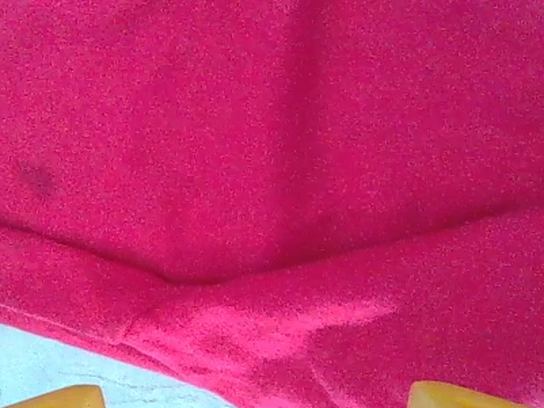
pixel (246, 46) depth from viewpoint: 16.0 centimeters.
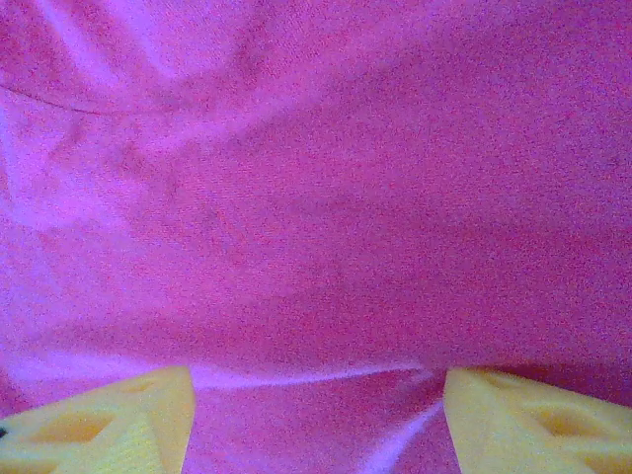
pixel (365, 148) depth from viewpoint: 8.9 centimeters.
